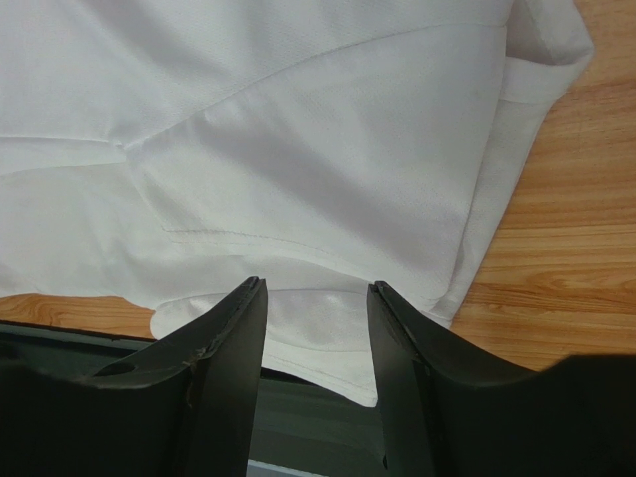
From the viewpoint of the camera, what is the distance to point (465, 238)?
203 millimetres

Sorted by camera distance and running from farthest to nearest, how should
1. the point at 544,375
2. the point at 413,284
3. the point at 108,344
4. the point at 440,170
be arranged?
the point at 108,344, the point at 413,284, the point at 440,170, the point at 544,375

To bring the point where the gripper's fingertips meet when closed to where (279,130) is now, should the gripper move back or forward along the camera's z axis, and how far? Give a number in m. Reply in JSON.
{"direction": "forward", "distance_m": 0.052}

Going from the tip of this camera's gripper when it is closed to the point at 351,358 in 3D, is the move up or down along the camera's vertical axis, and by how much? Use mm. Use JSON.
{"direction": "down", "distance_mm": 61}

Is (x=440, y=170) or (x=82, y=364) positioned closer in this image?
(x=440, y=170)

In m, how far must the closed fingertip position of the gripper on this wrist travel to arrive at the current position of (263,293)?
0.018

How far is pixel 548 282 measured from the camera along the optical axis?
0.203m

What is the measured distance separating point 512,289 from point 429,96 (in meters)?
0.105

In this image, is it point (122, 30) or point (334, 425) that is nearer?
point (122, 30)

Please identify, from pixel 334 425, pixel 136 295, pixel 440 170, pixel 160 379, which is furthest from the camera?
pixel 334 425

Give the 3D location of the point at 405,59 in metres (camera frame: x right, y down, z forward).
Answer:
(0.034, -0.070, 0.167)

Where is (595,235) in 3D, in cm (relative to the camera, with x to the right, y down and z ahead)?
(11.9, -0.1, 18.3)

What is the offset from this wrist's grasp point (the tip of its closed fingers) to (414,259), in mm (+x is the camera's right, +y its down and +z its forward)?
(50, -6, 68)

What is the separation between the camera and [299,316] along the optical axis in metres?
0.270

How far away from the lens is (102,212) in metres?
0.273

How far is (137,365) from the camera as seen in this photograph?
0.076 m

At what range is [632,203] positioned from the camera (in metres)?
0.171

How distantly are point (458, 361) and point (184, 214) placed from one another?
18.4 centimetres

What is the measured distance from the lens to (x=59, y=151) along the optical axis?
0.255 meters

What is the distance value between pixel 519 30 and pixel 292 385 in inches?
10.22

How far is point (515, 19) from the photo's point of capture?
0.488ft

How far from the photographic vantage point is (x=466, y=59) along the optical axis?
16.1 cm

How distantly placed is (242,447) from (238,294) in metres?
0.041

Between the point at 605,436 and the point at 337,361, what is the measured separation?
0.259 m

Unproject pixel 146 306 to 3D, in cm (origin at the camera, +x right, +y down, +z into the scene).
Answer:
(-11.6, 4.6, 28.8)

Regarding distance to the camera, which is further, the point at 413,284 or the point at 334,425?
the point at 334,425

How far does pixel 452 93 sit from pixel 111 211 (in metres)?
0.215
